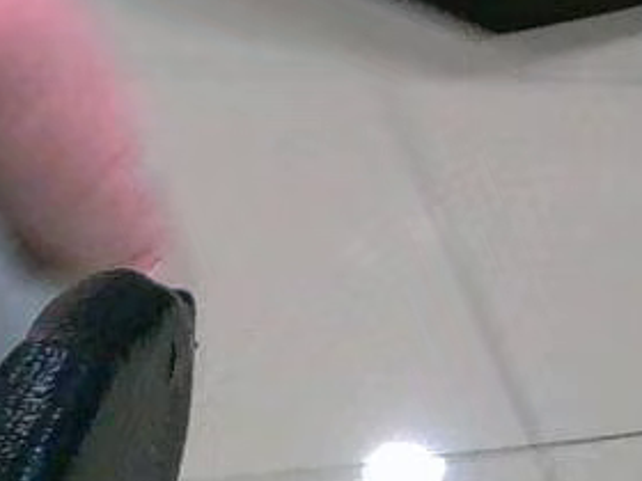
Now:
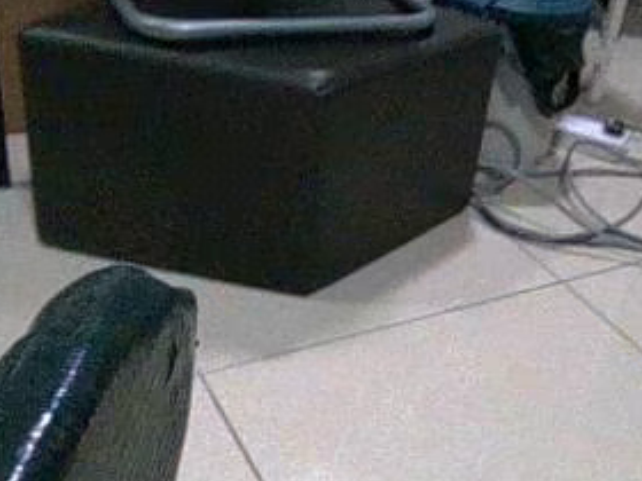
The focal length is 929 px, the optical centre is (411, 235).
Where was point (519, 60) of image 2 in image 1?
out of view
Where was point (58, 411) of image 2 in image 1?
on the gripper
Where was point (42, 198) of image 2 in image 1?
out of view
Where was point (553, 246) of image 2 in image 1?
out of view
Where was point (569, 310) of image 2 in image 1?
out of view
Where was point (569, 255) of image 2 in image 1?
out of view
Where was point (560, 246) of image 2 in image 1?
out of view
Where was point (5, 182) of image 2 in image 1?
out of view
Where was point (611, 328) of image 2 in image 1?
out of view
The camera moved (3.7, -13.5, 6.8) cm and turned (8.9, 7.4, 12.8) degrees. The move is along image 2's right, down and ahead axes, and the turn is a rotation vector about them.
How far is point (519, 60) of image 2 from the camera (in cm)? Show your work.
In image 1: out of view, so can't triangulate
Depth ~ 131.9 cm
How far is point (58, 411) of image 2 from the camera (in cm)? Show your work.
In image 1: it moves with the camera, so can't triangulate
Depth ~ 6.7 cm
